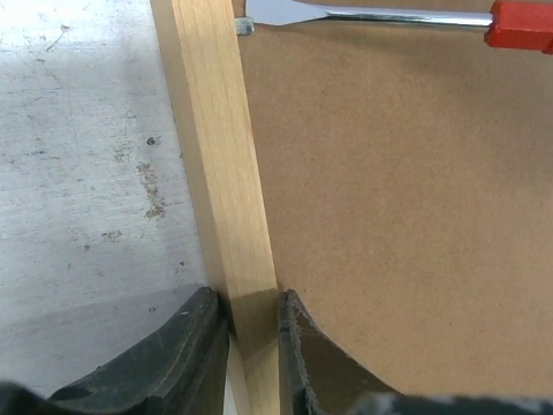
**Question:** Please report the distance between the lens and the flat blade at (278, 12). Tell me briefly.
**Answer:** The depth is 14 cm.

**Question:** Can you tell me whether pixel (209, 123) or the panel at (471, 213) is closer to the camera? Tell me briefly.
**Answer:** Pixel (209, 123) sits closer.

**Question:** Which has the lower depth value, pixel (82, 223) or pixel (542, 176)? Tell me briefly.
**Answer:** I'd say pixel (82, 223).

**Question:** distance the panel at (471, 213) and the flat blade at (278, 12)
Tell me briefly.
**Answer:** Just about 11 cm.

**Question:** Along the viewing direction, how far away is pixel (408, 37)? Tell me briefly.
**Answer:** Pixel (408, 37) sits about 16 cm away.

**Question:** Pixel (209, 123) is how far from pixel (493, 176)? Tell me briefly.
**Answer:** Looks like 12 cm.

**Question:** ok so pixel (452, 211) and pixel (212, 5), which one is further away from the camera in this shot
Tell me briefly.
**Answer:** The more distant is pixel (452, 211).

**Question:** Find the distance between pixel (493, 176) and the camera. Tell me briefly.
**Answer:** About 19 cm.

